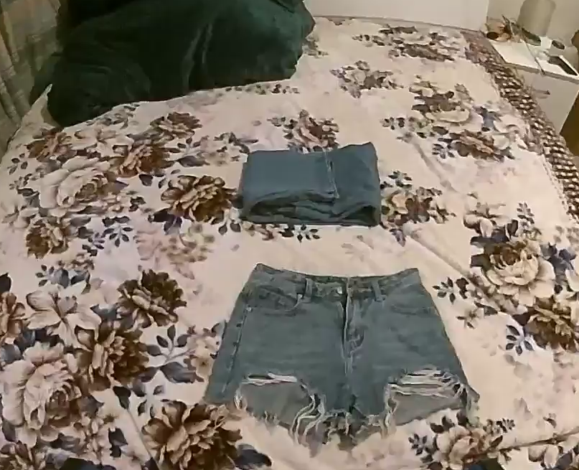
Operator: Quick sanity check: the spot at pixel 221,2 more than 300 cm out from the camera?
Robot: No.
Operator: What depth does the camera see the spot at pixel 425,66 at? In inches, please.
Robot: 60.1 in.
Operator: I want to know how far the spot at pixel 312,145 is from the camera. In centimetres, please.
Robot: 120.0 cm.
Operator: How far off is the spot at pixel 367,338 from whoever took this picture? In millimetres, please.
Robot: 832 mm.
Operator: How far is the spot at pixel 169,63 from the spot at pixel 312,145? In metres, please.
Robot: 0.566 m.
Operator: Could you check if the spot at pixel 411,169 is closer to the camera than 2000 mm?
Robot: Yes.
